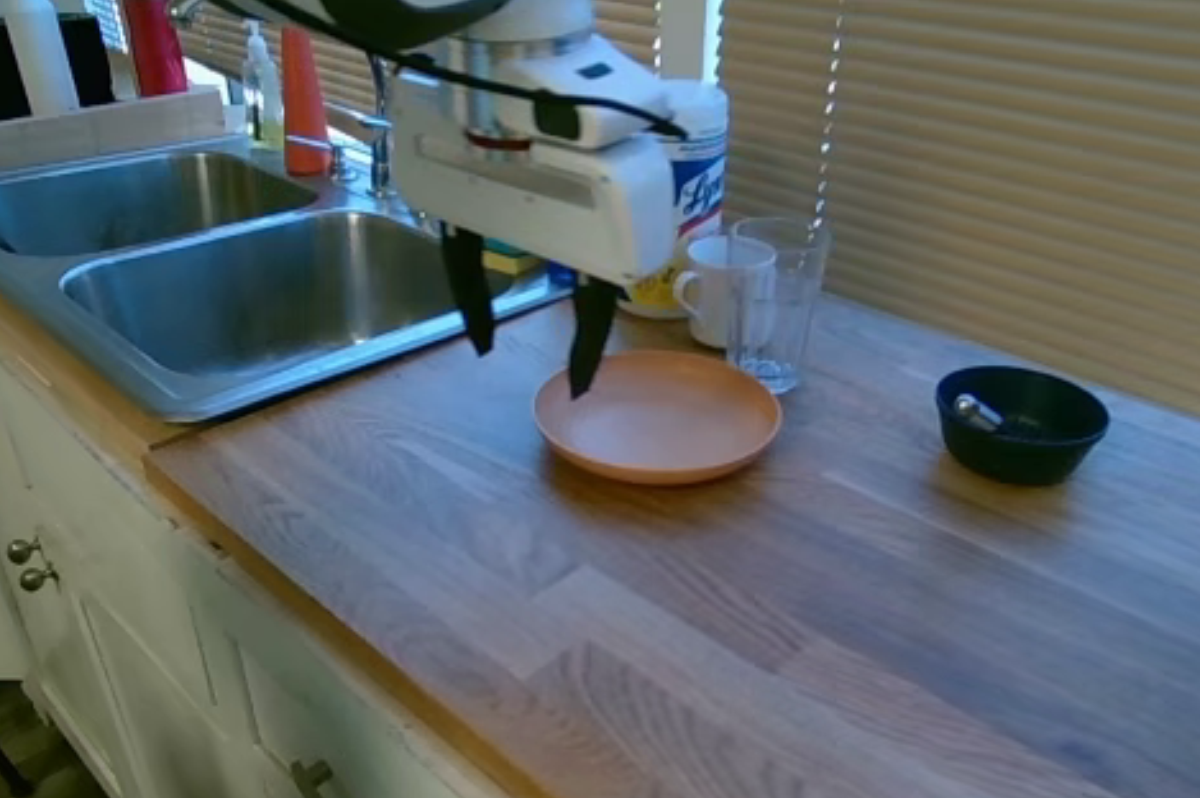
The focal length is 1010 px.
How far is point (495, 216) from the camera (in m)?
0.59
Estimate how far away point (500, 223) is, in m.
0.59
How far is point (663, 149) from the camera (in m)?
0.54
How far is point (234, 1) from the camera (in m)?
0.49
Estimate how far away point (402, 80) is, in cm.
61.2
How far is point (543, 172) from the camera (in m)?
0.56
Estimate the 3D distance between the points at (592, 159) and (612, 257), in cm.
5.5
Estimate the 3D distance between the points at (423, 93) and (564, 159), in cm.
12.3
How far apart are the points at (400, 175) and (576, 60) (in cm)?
15.9
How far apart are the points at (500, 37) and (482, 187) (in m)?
0.10
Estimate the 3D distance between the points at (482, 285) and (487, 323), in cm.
3.0
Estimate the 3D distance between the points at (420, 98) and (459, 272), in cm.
11.0
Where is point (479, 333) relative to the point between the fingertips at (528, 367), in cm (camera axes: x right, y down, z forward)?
-3.4, -2.4, 1.1
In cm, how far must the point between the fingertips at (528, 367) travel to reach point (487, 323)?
4.4
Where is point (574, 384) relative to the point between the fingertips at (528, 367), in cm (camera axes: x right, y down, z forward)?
3.1, 1.5, -3.7
